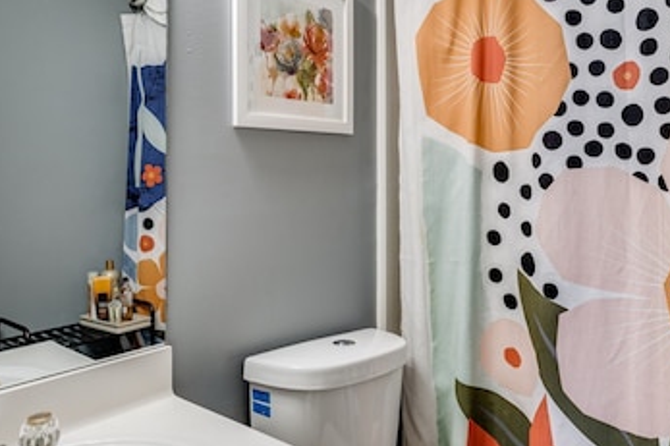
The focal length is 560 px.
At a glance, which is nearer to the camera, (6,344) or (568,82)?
(6,344)

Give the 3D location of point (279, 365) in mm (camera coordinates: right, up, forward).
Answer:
(-115, -295, 1226)

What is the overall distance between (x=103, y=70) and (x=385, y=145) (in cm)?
84

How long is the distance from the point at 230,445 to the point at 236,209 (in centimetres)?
48

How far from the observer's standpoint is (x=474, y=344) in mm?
1496

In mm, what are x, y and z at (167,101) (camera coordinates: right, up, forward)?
(-327, 241, 1089)

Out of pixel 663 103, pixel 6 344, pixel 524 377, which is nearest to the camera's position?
pixel 6 344

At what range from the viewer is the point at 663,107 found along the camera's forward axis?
3.88 ft

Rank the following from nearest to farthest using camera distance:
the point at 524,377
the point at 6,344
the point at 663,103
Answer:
the point at 6,344 → the point at 663,103 → the point at 524,377

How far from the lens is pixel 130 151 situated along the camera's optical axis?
41.6 inches

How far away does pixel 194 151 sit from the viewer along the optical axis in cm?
114

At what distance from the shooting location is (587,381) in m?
1.33

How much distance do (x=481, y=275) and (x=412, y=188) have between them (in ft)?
0.98

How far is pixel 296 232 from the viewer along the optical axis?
1.39 m

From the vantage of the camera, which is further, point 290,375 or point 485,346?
point 485,346

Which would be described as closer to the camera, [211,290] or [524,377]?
[211,290]

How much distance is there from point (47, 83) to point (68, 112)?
0.06 m

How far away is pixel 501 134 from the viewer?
1400 mm

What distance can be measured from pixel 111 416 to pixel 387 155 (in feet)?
3.15

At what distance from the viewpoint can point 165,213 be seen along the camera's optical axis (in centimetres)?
111

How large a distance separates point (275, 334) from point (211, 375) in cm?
18

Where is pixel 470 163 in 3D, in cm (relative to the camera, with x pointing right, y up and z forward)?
(36, 16, 144)

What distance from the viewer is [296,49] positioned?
1.32 metres
